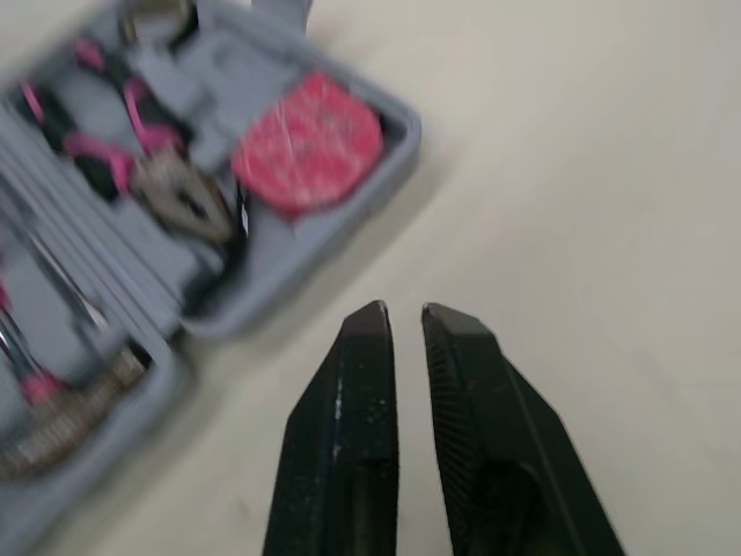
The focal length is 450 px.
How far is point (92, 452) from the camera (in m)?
0.149
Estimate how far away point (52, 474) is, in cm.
15.0
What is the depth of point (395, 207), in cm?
17.4
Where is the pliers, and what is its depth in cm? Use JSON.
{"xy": [183, 197], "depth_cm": 17.9}
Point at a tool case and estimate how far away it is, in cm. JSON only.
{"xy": [160, 284], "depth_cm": 16.8}
